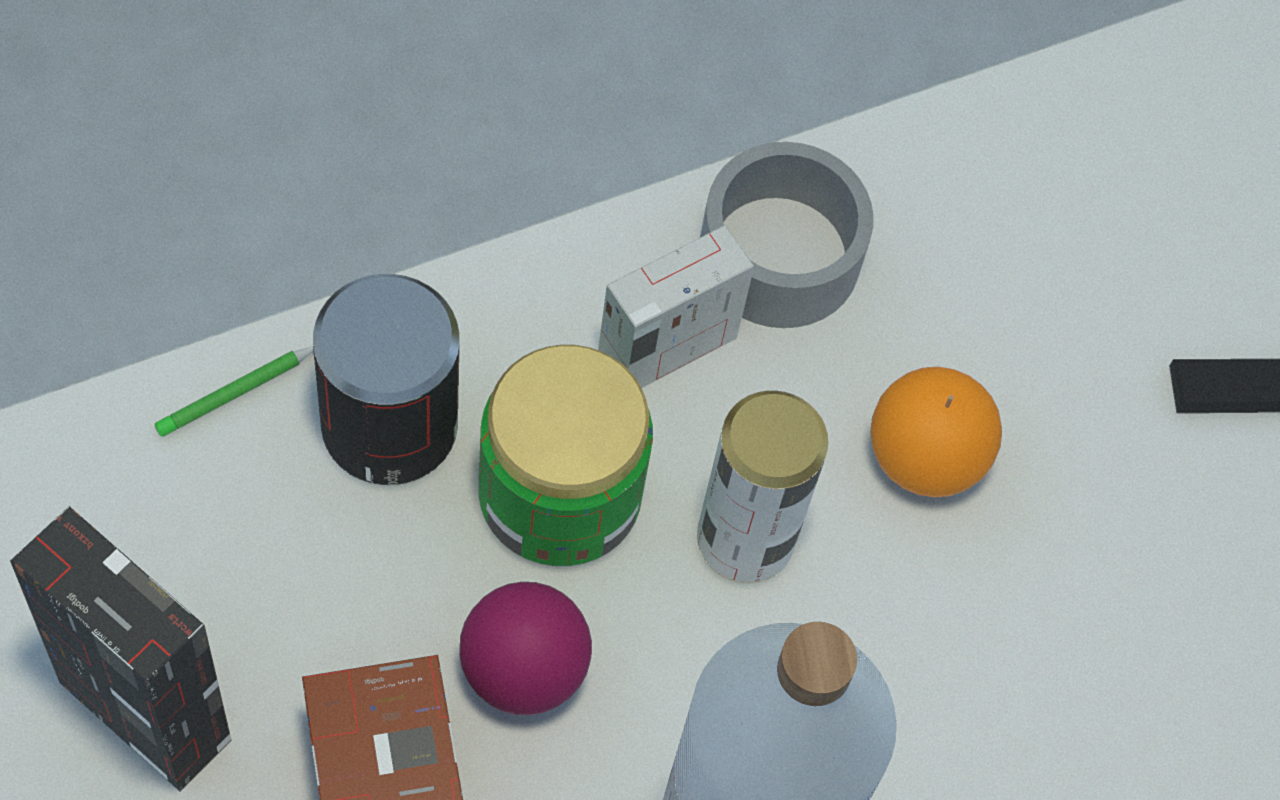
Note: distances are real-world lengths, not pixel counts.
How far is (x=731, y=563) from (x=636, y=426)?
0.10 meters

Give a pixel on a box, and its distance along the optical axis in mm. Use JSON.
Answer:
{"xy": [124, 647], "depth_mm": 1109}

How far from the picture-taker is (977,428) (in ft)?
4.30

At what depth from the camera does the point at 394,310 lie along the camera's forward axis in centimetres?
125.9

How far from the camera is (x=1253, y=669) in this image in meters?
1.33

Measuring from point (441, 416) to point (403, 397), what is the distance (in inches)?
1.91

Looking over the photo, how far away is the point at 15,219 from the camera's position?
7.279ft

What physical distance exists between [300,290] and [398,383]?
3.243ft

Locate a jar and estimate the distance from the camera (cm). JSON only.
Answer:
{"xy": [564, 455], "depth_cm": 124.1}

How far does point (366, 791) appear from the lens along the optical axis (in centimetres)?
119.4

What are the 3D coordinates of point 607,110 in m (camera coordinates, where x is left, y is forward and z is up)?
(0.030, 2.315, 0.270)

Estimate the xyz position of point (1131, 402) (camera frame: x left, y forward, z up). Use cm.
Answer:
(-27.6, 139.3, -0.1)

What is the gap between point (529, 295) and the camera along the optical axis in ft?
4.57

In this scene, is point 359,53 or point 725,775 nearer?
point 725,775

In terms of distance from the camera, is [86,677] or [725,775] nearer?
[725,775]

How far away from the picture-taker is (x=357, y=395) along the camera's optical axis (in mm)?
1240

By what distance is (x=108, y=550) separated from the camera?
3.704 ft

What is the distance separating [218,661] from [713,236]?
342 millimetres

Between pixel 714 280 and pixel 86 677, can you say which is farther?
pixel 714 280
